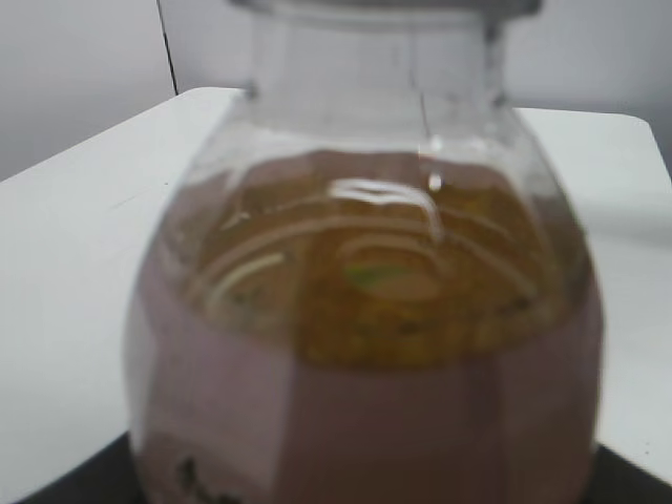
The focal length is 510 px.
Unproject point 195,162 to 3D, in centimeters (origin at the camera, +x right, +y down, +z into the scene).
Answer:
(-13.2, -6.9, 48.8)

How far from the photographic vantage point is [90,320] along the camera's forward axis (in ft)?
1.014

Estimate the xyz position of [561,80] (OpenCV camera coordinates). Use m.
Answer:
(0.255, -0.175, 0.589)

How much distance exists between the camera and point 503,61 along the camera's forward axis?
59.7 centimetres

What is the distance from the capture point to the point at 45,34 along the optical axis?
22.11 inches

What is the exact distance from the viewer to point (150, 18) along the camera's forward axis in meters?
0.668

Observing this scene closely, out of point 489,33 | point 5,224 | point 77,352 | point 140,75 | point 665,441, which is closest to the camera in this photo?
point 665,441

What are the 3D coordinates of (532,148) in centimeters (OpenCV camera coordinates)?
(19.0, -8.3, 50.0)

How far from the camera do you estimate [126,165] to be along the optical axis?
0.503 meters

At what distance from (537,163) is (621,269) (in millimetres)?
165

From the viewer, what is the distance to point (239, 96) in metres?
0.630

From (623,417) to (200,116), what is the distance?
0.530m

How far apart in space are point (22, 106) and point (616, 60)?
2.104 ft

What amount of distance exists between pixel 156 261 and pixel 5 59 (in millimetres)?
343

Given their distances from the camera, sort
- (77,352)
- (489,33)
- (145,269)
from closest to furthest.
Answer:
(77,352) → (145,269) → (489,33)

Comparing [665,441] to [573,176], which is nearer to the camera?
[665,441]

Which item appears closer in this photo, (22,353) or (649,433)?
(649,433)

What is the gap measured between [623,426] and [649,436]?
1.1 cm

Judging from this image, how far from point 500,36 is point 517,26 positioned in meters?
0.019

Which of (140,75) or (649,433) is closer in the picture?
(649,433)

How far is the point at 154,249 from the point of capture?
1.218 feet

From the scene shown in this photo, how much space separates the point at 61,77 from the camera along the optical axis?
1.934ft

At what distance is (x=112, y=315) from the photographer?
12.29 inches
